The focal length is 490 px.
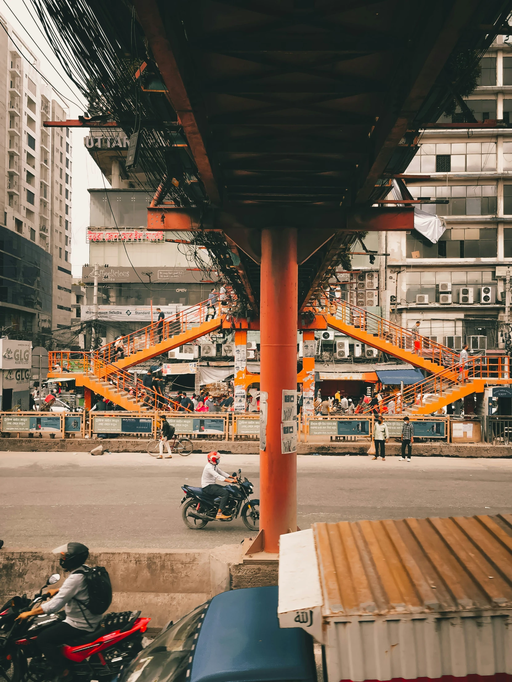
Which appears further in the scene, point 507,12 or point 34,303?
point 34,303

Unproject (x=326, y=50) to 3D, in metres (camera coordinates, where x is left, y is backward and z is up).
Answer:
(-0.55, -3.83, 2.26)

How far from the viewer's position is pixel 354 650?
284cm

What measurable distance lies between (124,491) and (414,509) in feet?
22.0

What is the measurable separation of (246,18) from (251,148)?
180cm

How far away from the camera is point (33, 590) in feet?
19.1

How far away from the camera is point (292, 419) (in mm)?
6461

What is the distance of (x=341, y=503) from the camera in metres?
10.8

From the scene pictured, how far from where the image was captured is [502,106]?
36906 mm

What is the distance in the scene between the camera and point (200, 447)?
700 inches

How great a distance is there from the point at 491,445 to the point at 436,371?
228 inches

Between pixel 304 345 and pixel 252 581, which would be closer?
pixel 252 581

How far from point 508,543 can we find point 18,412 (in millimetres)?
18125

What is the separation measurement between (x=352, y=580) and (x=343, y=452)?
14.5 meters

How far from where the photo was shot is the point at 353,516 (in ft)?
32.1

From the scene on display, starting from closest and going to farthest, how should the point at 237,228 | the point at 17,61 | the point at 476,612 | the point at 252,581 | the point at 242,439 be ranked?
the point at 476,612, the point at 252,581, the point at 237,228, the point at 242,439, the point at 17,61

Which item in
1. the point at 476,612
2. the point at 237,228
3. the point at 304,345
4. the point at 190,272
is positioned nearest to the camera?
the point at 476,612

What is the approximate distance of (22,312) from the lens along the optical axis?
57.6m

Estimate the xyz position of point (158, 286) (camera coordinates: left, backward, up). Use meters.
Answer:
(7.58, -38.38, 4.24)

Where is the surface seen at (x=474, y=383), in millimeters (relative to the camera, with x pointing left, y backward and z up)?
(-8863, -19953, -1718)

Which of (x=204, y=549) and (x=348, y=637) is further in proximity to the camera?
(x=204, y=549)

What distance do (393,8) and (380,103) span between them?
109 cm

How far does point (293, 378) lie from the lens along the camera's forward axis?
6555 mm
